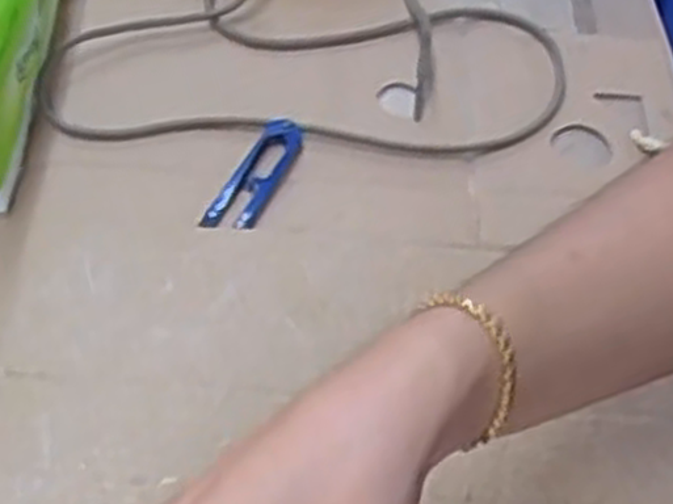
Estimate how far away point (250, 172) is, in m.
0.503
